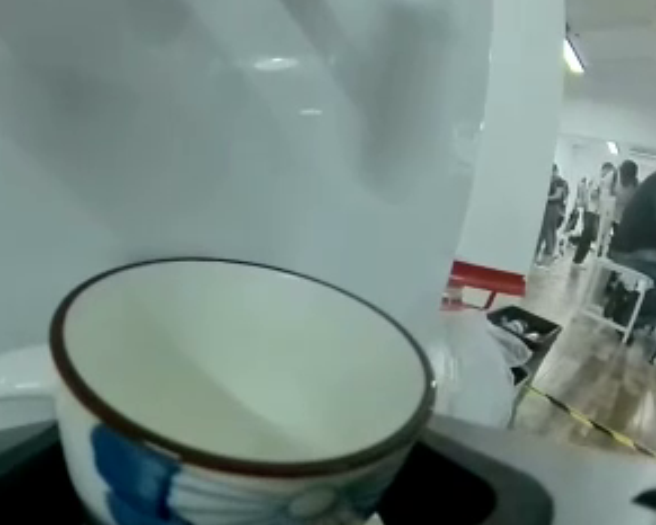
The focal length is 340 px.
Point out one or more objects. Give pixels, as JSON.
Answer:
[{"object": "white water dispenser", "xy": [75, 52]}, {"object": "white cup", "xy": [240, 422]}]

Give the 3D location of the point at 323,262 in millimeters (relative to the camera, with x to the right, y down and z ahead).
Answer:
(-1, 0, 118)

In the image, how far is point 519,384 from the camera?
80.4cm

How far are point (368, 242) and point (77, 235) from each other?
0.306ft

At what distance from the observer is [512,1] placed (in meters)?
0.69

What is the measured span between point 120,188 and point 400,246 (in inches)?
3.75

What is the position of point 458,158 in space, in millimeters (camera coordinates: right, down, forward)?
(48, -36, 122)

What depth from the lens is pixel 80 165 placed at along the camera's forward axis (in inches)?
2.37

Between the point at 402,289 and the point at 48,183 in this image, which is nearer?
the point at 48,183

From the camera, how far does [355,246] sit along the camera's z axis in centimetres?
12.3

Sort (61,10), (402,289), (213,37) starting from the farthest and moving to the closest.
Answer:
(402,289)
(213,37)
(61,10)

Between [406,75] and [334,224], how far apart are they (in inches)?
2.25

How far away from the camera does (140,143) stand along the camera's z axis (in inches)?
2.68

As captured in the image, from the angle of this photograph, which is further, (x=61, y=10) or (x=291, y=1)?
(x=291, y=1)

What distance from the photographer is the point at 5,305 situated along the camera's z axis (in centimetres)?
5.7

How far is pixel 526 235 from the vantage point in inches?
43.21

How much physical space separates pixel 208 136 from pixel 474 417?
414 mm

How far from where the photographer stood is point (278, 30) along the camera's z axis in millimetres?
83
